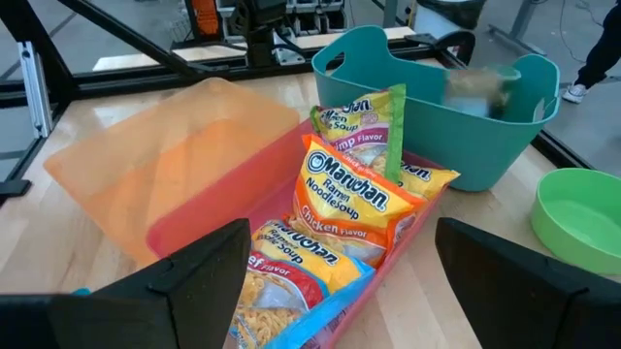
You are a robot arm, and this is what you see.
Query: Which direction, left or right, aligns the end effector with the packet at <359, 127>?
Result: right
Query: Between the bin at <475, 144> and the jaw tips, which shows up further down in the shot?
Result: the jaw tips
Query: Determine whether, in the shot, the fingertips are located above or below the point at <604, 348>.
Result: above
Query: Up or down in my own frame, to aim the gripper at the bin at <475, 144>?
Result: down
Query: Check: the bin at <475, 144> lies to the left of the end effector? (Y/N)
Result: N
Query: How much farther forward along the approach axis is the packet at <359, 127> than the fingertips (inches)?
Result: 8.6 in
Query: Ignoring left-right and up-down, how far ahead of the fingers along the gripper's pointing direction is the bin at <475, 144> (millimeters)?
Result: 216 mm
